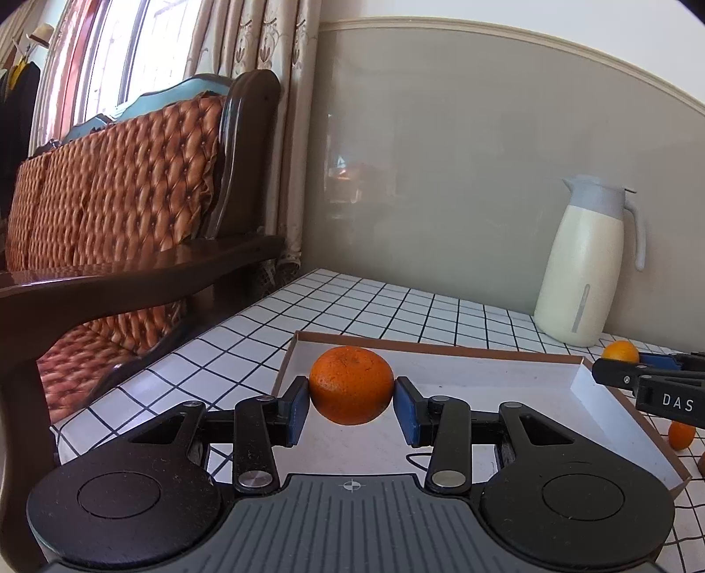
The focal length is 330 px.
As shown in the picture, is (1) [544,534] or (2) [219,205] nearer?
(1) [544,534]

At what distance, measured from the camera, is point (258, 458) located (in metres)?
0.068

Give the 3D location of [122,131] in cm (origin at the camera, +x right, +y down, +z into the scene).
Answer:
(-57.7, -43.5, 59.4)

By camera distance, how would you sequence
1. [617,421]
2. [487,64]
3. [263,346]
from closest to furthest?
[617,421]
[263,346]
[487,64]

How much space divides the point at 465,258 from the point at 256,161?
448 millimetres

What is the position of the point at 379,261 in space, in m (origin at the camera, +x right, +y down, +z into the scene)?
(0.057, -0.088, 0.676)

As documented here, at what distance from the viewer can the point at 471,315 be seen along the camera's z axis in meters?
0.529

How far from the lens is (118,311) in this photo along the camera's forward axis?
30.2 cm

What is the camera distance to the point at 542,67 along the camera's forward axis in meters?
0.434

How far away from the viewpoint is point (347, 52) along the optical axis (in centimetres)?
55.2

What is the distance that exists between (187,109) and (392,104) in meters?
0.414

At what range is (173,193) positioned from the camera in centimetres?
52.7

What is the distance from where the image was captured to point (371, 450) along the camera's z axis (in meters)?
0.237

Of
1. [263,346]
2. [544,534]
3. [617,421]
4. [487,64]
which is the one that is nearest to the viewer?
[544,534]

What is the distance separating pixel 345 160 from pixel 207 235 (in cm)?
31.3

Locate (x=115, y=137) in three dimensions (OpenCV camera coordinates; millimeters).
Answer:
(-606, -427, 604)

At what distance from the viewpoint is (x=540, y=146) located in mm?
495

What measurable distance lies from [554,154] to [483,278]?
289 millimetres

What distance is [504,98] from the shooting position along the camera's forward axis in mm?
488

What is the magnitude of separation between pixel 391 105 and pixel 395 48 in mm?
136

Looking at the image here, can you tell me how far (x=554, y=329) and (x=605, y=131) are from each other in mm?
411

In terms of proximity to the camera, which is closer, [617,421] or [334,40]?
[617,421]

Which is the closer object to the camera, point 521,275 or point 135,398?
point 135,398
